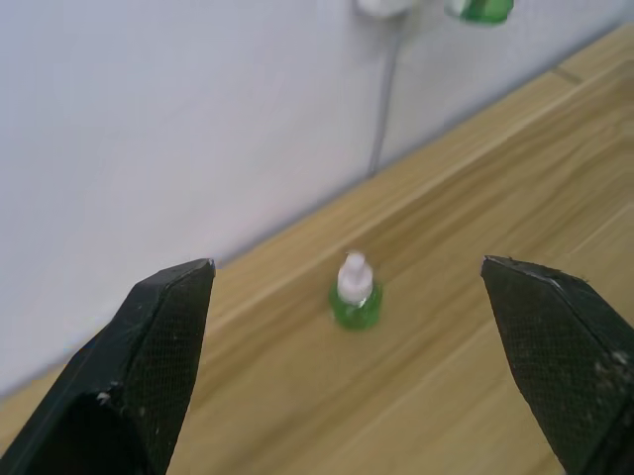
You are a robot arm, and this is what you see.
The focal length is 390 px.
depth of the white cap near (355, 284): 29 centimetres
